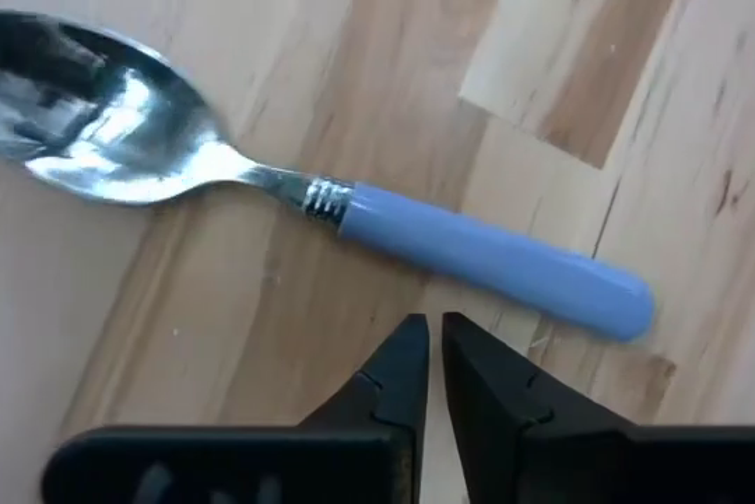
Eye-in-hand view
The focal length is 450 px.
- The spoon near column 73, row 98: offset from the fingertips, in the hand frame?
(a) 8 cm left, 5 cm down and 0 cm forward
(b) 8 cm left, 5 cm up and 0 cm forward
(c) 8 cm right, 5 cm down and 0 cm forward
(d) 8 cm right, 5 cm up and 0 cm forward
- b
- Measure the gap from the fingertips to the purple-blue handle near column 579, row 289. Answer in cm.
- 4 cm
